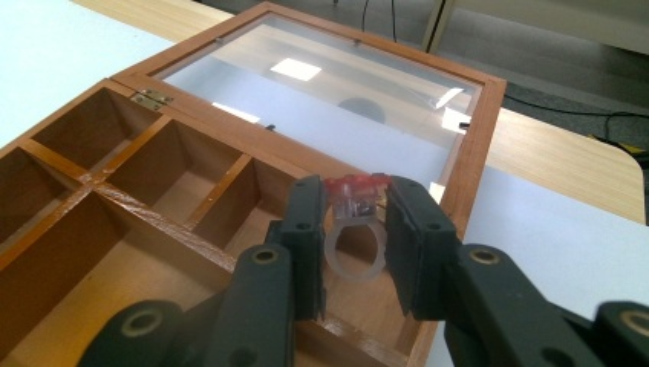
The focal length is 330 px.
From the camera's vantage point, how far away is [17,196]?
20.9cm

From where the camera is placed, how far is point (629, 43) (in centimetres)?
115.1

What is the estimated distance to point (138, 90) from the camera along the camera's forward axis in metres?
0.229

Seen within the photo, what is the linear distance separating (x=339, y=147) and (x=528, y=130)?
196 millimetres

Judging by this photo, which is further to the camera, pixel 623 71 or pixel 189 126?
pixel 623 71

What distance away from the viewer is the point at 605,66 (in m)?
1.545

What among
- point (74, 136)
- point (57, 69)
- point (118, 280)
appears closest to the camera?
point (118, 280)

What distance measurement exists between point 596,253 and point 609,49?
76.52 inches

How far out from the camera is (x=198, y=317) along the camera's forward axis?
0.063 meters

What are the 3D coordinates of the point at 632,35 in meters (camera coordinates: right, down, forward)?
(1.054, -0.503, 1.132)

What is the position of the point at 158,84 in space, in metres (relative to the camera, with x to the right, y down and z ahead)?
(-0.119, -0.070, 0.237)

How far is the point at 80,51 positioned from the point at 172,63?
0.485 ft

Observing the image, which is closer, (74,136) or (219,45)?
(74,136)

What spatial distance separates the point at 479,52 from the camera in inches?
62.27

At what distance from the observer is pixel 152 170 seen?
8.58 inches

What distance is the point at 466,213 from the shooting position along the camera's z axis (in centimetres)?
18.9

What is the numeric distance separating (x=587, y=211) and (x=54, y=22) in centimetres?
53.6

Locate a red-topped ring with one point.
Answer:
[354, 230]
